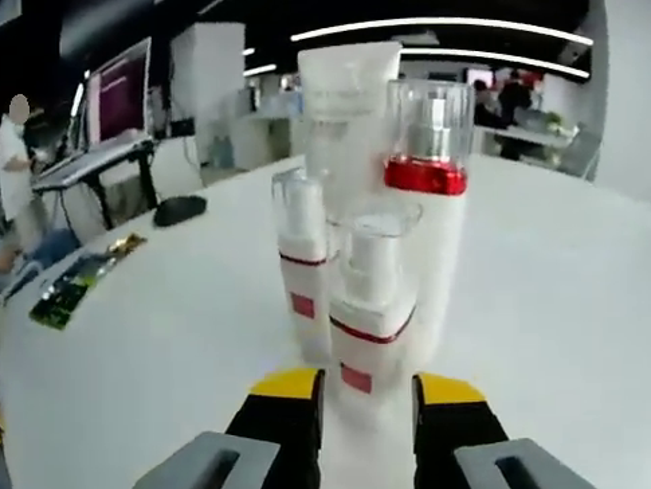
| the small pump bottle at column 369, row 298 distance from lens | 9 centimeters |
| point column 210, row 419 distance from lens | 14 centimeters |
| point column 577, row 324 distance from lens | 17 centimeters |
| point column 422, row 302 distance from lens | 14 centimeters |
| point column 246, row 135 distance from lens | 329 centimeters |
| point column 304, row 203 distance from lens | 14 centimeters |
